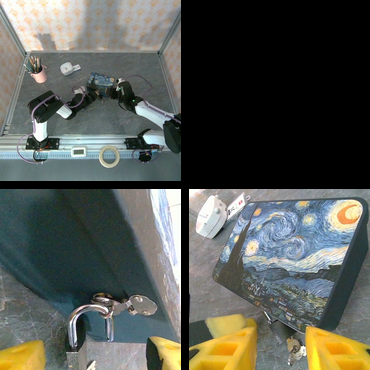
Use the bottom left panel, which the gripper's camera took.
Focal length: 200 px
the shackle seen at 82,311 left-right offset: 0.008 metres to the left
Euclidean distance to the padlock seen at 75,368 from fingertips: 0.036 metres
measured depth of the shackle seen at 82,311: 0.104 metres
